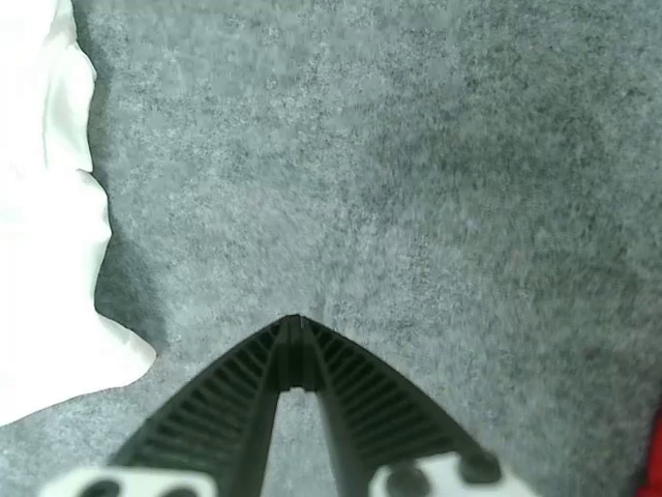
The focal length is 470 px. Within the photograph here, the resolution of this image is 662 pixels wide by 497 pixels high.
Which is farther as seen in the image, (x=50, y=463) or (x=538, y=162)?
(x=50, y=463)

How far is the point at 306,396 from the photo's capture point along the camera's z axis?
0.237m

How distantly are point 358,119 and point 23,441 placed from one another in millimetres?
242

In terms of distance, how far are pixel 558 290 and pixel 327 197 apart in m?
0.119

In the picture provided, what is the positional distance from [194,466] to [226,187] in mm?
162

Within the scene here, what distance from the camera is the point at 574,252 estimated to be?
0.220m

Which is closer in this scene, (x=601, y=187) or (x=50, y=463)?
(x=601, y=187)

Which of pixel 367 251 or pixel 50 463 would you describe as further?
pixel 50 463

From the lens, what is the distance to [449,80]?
8.41 inches

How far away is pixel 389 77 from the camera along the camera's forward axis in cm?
21.3

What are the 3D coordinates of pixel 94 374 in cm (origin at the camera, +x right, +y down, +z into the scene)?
(-11.2, 6.0, 22.3)

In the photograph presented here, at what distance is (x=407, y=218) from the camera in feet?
0.729

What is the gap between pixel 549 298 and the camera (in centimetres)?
22.5

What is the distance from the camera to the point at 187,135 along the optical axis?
8.74 inches

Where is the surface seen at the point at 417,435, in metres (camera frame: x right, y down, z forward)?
(0.016, 0.034, 0.085)

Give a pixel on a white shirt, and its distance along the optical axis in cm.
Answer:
(47, 207), 21.9 cm

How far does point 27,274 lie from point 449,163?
0.203m

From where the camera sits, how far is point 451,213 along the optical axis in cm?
22.1
